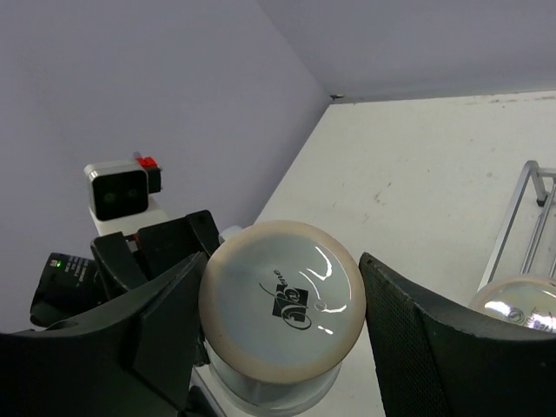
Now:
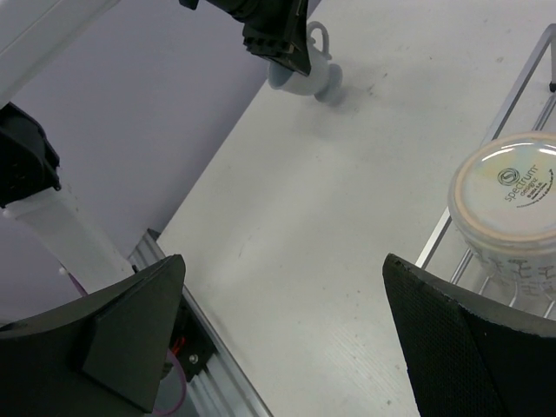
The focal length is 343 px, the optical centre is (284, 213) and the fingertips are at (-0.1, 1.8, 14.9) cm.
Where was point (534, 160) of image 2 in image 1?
[535, 301]
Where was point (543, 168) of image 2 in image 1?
[543, 310]
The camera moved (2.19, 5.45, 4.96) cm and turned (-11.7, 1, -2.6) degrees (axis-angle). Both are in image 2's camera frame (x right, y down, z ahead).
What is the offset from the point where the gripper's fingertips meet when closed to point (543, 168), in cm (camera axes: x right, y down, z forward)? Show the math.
Same point in image 1: (543, 310)
Lens distortion: small
Corrected for the turn = (543, 310) rotated by (11.7, -1, 2.6) degrees = (521, 248)
Shift in y = 248 − 168 = 80 px
Pixels from centre = 248 − 213 = 35 px
Depth = (focal length × move down − pixels from centre × move ahead) ÷ shift = (343 × 5.45 − 35 × 4.96) ÷ 80 = (1869.35 − 173.6) ÷ 80 = 1695.75 ÷ 80 = 21.2 cm
Right of the camera ≈ 16.2 cm
Down from the camera ≈ -2.9 cm
Offset = (right, down, depth) − fingertips = (16.2, -2.9, 21.2) − (-0.1, 1.8, 14.9) = (16.3, -4.7, 6.3) cm
Between the fingers? no
